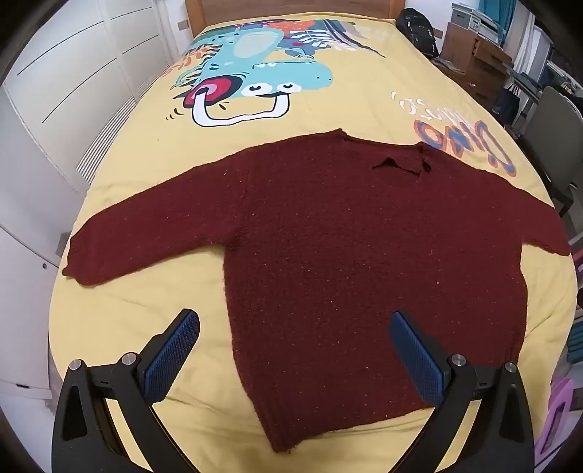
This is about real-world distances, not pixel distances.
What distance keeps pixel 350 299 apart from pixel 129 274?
339 millimetres

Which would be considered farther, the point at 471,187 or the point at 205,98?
the point at 205,98

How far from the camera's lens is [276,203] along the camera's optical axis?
1.026ft

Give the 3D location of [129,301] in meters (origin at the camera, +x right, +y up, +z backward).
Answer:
(-0.260, -0.088, -0.276)

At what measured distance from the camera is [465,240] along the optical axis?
29.8cm

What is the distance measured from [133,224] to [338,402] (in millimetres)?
409

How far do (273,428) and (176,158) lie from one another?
1.669 ft

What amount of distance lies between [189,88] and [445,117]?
2.751ft

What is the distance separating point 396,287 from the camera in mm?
263

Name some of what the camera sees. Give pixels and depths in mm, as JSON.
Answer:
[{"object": "yellow cover", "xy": [365, 91], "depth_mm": 506}, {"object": "dark red knitted sweater", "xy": [347, 255], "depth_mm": 282}]

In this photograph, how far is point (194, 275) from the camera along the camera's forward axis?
0.292 meters

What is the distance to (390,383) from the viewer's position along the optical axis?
0.698 feet

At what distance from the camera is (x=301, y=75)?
1.837 feet

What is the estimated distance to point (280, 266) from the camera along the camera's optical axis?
0.906 ft

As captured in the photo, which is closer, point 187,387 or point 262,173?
point 187,387

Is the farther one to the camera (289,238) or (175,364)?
(289,238)

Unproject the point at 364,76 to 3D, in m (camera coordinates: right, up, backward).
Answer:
(0.229, 0.554, -0.561)

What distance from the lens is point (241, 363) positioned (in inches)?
9.17
